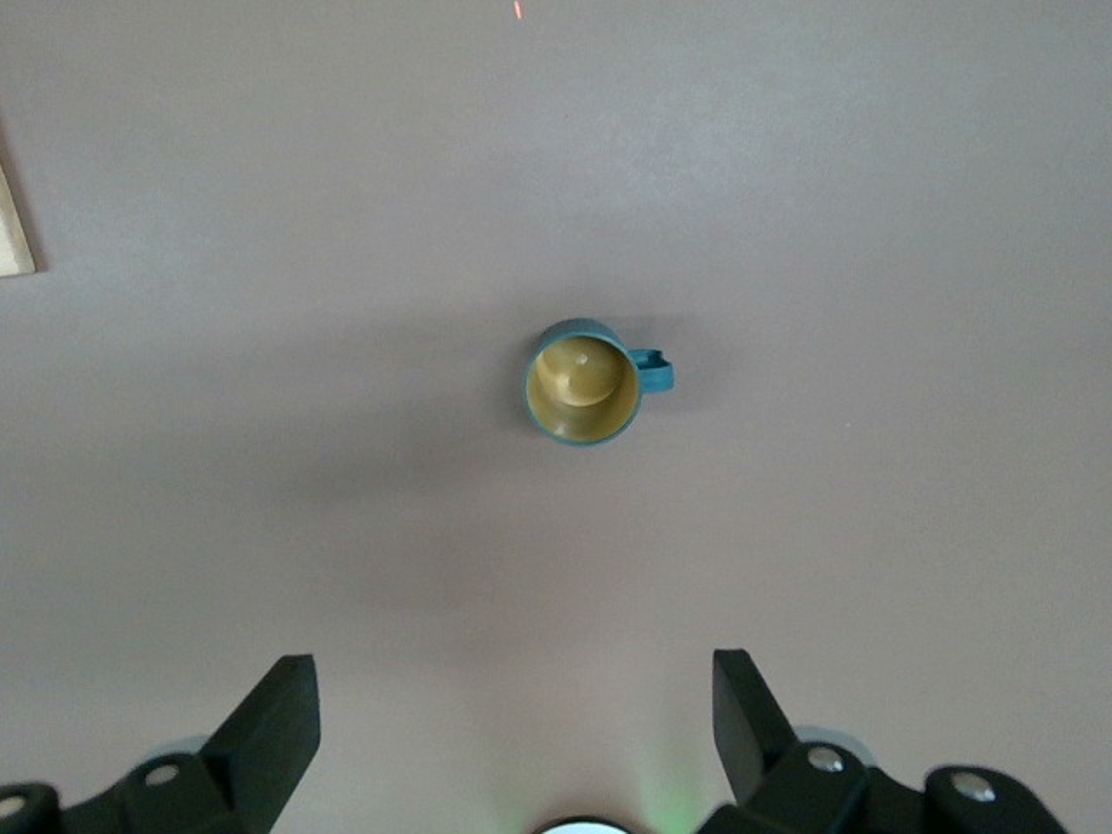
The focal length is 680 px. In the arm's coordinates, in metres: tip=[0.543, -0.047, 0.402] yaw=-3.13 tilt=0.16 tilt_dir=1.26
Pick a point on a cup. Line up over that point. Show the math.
Cup: at (588, 383)
Spot straight below the gripper: (565, 368)
Gap right in the image ≈ 0.018 m
Gap up in the image ≈ -0.012 m
Image right, in the arm's axes = (cos(yaw), sin(yaw)) = (cos(-3.13), sin(-3.13)) = (-1.000, -0.012)
Image up, in the arm's axes = (-sin(yaw), cos(yaw)) = (0.012, -1.000)
Move = gap right · image right + gap up · image up = 0.018 · (-1.000, -0.012) + (-0.012) · (0.012, -1.000) = (-0.018, 0.012) m
New position = tip + move = (0.543, -0.047) + (-0.018, 0.012) = (0.525, -0.035) m
Length of the move = √((-0.018)² + 0.012²) = 0.022 m
Lined up before the move (within 0.02 m)? 0.022 ≥ 0.02, so no
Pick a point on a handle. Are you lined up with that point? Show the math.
Handle: at (654, 369)
Spot straight below the gripper: (565, 368)
Gap right in the image ≈ 0.065 m
Gap up in the image ≈ 0.009 m
Image right, in the arm's axes = (cos(yaw), sin(yaw)) = (cos(-3.13), sin(-3.13)) = (-1.000, -0.012)
Image up, in the arm's axes = (-sin(yaw), cos(yaw)) = (0.012, -1.000)
Move = gap right · image right + gap up · image up = 0.065 · (-1.000, -0.012) + 0.009 · (0.012, -1.000) = (-0.065, -0.010) m
New position = tip + move = (0.543, -0.047) + (-0.065, -0.010) = (0.478, -0.057) m
Length of the move = √((-0.065)² + (-0.010)²) = 0.066 m
Lined up (within 0.02 m)? 0.066 ≥ 0.02, so no
